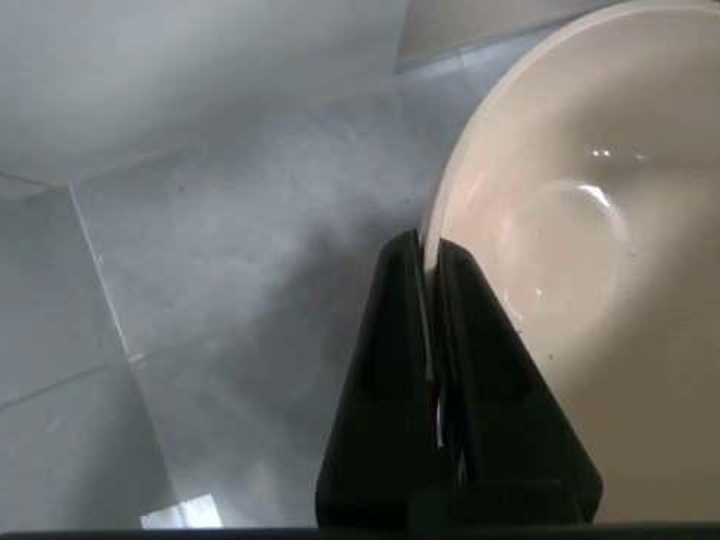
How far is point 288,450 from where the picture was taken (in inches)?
26.94

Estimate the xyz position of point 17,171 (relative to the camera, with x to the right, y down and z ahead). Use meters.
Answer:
(-0.296, -0.085, 0.437)

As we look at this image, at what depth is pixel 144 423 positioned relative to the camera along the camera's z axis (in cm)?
66.3

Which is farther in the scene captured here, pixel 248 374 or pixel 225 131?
pixel 248 374

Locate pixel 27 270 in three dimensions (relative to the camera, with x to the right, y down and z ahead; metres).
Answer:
(-0.347, 0.001, 0.527)

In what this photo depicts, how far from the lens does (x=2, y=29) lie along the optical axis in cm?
25.9

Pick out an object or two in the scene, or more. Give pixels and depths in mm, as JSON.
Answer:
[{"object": "bowl", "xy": [662, 270], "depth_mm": 165}]

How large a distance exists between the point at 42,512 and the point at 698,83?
0.573m

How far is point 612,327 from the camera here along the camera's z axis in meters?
0.167

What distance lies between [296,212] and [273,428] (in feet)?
0.978

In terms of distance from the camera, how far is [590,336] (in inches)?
6.58

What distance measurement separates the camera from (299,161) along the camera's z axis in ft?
2.147

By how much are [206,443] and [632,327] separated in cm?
63.0

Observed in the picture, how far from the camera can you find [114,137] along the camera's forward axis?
434 millimetres

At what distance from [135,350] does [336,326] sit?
26.1 cm

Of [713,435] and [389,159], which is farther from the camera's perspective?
[389,159]

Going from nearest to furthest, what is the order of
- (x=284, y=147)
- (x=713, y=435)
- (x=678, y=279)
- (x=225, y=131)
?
1. (x=713, y=435)
2. (x=678, y=279)
3. (x=225, y=131)
4. (x=284, y=147)

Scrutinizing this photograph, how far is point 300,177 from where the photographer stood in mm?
655
